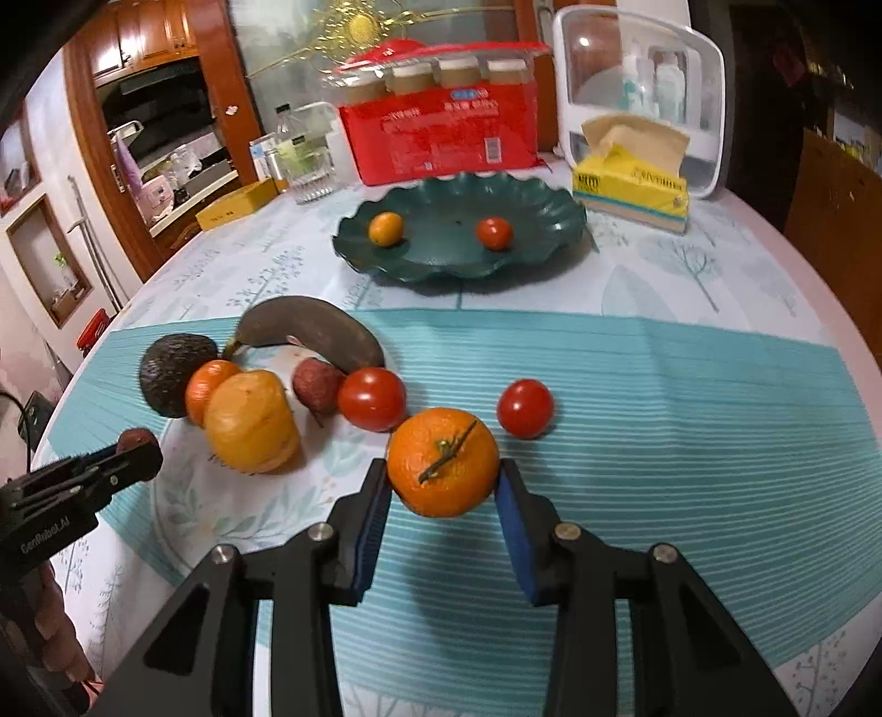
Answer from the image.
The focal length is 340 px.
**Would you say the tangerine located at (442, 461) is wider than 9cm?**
no

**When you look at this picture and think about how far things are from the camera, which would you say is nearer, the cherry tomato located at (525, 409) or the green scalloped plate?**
the cherry tomato

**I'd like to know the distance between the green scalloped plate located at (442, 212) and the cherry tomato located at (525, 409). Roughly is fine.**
27cm

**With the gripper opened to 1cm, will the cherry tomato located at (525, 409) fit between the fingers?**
no

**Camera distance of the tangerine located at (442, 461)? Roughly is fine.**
10cm

